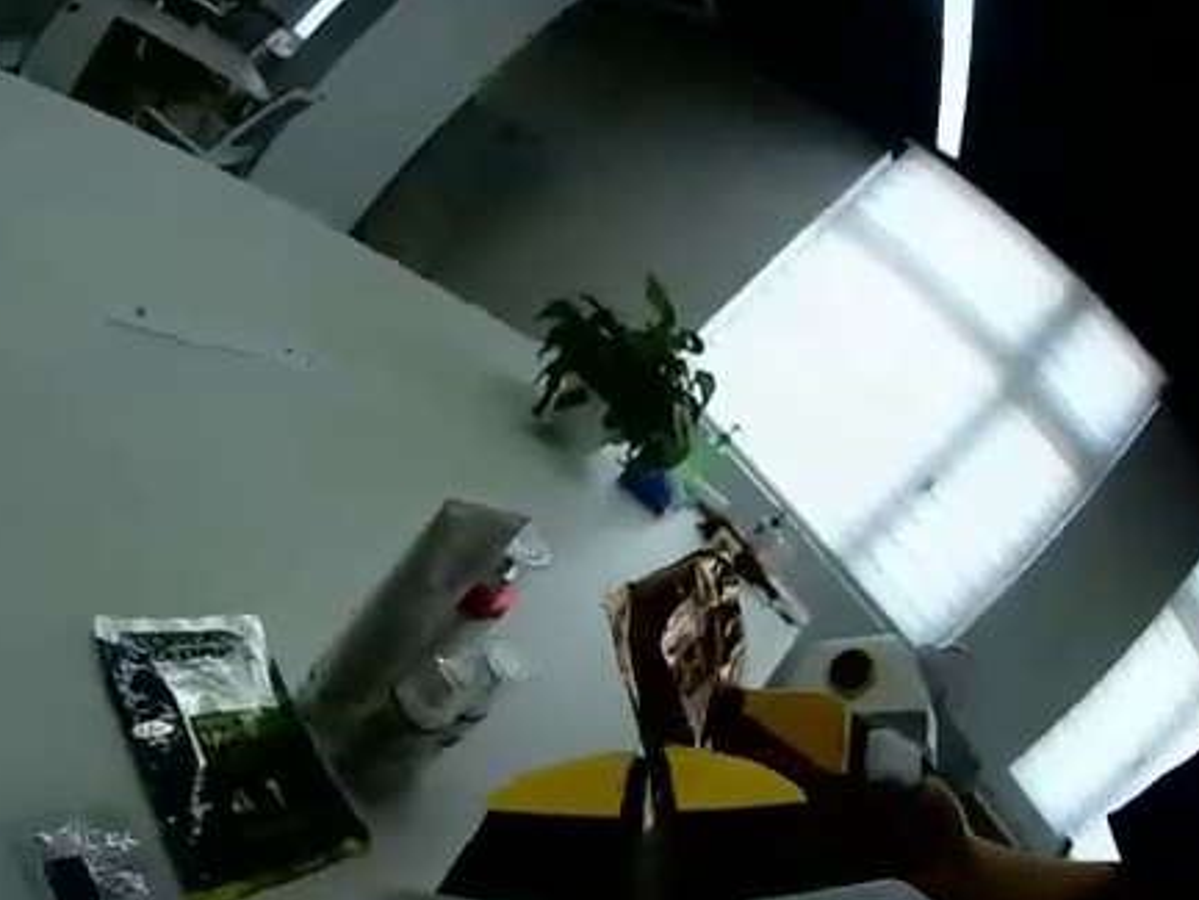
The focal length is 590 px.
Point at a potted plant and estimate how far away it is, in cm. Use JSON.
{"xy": [605, 364], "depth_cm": 108.4}
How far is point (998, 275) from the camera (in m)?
2.174
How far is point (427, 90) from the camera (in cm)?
233.0
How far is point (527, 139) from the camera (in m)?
3.016
